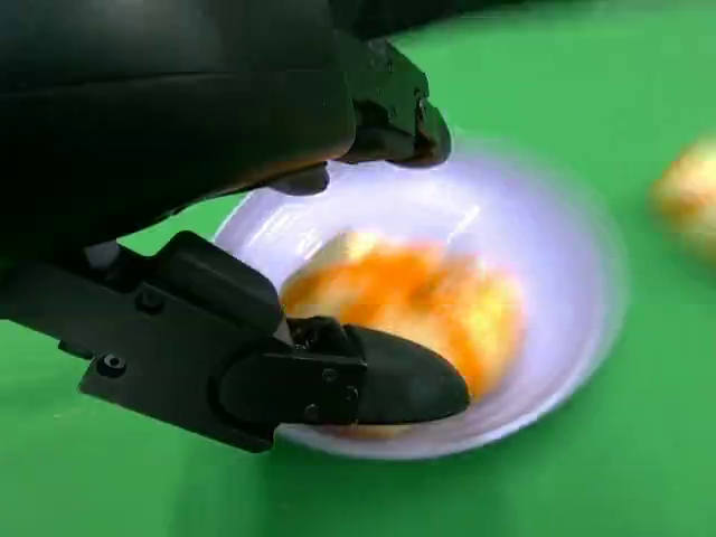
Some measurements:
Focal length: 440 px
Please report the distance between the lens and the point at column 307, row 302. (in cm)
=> 24 cm
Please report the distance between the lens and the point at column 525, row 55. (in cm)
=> 47 cm
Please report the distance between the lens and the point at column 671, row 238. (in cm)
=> 27 cm
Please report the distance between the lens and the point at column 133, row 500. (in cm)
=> 19 cm
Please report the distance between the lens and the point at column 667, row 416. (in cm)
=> 19 cm
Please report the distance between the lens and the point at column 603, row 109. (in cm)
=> 38 cm
